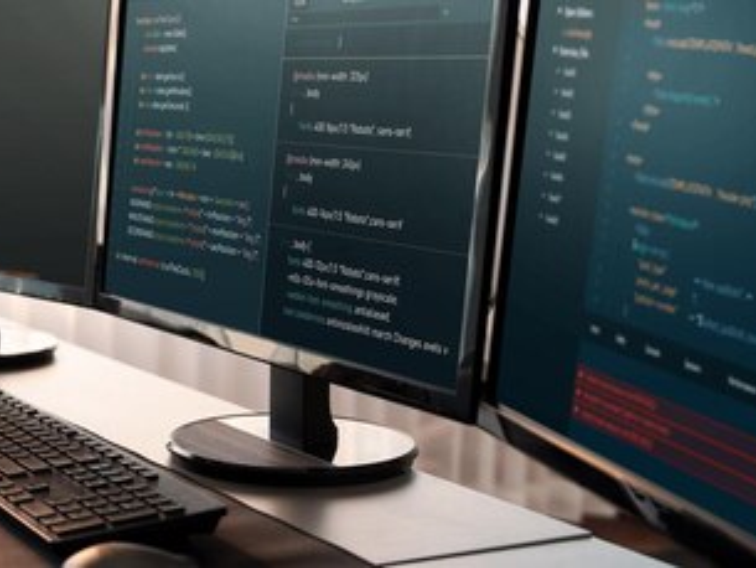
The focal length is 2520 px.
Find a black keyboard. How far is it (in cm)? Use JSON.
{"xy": [63, 474], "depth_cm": 233.5}
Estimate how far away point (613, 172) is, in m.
2.021
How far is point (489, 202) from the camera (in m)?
2.206
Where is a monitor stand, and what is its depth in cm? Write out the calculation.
Pixel: (293, 440)
Edge pixels: (172, 440), (415, 442)
Span in pixels = √((415 − 172)² + (442 − 440)²) = 243 px
Physical span ≈ 24.1 cm
Depth = focal length × physical span / span in pixels = 2520 × 24.1 / 243 = 249.9 cm
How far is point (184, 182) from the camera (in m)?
2.588
